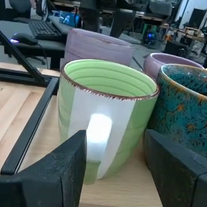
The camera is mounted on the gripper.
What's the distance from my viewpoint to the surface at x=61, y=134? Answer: approx. 6.8 in
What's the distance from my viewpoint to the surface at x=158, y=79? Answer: approx. 6.7 in
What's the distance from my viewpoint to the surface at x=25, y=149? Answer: approx. 6.6 in
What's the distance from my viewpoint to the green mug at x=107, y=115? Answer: approx. 5.2 in
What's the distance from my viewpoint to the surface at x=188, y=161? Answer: approx. 2.6 in
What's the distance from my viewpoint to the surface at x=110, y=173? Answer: approx. 7.0 in
